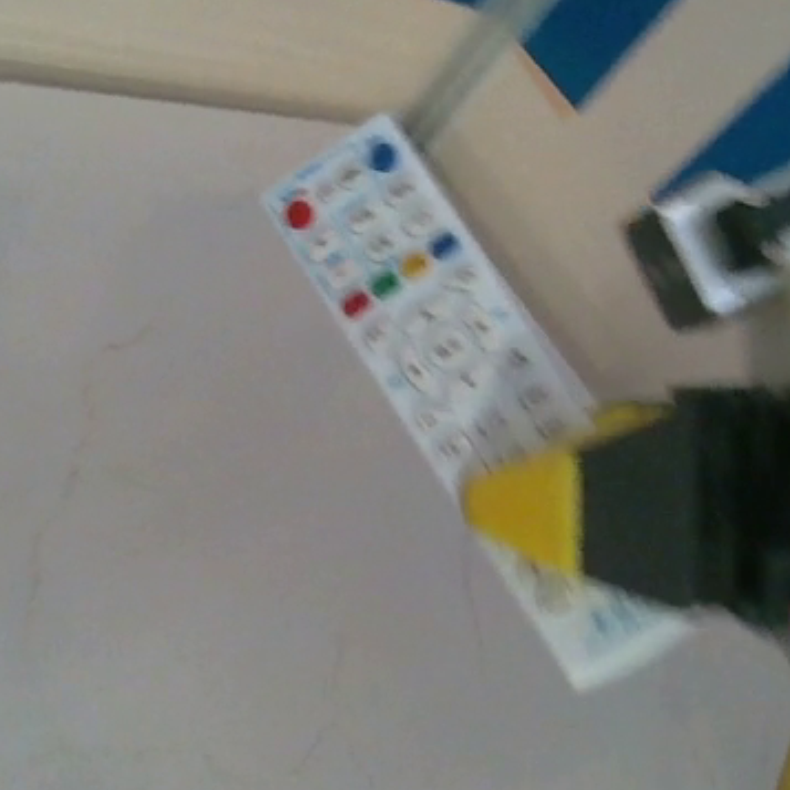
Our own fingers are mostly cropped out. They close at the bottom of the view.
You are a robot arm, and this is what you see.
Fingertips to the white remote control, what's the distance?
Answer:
183 millimetres.
